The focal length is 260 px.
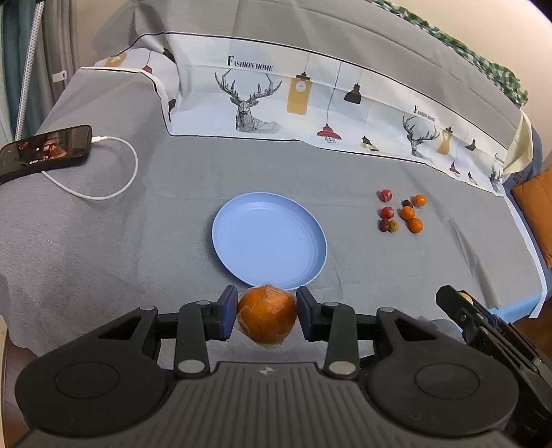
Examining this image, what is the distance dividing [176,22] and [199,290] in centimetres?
64.2

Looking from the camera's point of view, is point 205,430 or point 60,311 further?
point 60,311

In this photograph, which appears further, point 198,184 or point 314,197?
point 314,197

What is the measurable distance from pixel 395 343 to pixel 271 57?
72.8cm

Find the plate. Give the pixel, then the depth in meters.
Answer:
(269, 241), 0.447 meters

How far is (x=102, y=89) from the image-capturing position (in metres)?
0.345

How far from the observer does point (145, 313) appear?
0.285 ft

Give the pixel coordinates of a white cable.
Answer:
(137, 162)

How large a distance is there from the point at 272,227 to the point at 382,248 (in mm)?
243

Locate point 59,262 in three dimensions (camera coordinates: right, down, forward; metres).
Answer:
(-0.226, 0.036, 0.206)

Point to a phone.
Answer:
(45, 151)

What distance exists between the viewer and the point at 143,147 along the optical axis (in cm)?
41.4

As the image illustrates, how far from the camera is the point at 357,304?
41.2 cm

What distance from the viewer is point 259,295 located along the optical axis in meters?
0.128

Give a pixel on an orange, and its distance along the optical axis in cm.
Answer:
(267, 318), 12.0 cm

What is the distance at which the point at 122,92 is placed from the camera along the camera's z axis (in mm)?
363

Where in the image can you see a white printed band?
[296,103]

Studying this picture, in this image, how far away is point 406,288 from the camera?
1.499ft

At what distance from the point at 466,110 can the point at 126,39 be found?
3.917 feet

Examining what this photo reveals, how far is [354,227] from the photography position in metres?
0.522

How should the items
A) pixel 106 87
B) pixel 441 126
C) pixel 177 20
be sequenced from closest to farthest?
pixel 106 87 → pixel 177 20 → pixel 441 126

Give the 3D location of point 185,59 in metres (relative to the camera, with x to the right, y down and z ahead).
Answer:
(-0.213, -0.434, 0.526)
